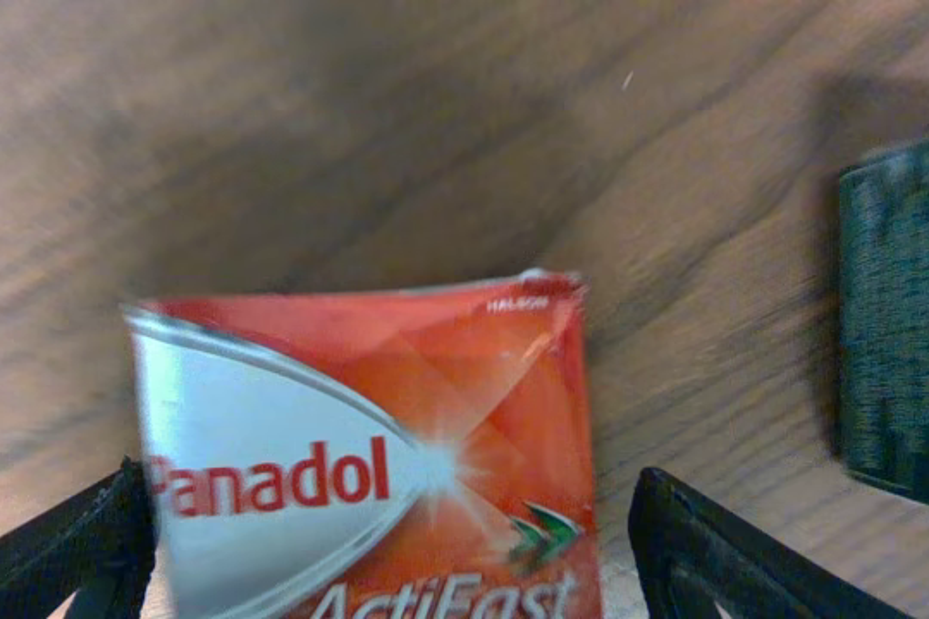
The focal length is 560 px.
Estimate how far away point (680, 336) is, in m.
0.115
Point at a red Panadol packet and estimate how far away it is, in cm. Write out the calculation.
Location: (367, 420)
Edge pixels: (148, 470), (589, 443)
Span in the image = sqrt((589 - 148)**2 + (470 - 443)**2) = 442 px
Physical span ~ 6.4 cm
Distance = focal length * physical span / span in the image = 560 * 6.4 / 442 = 8.1 cm
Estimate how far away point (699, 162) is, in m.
0.117
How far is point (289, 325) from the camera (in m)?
0.082
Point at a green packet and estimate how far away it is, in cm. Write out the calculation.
Location: (893, 189)
Edge pixels: (894, 148), (894, 490)
Span in the image = 490 - 148 = 342 px
Physical span ~ 6.1 cm
Distance = focal length * physical span / span in the image = 560 * 6.1 / 342 = 10.0 cm
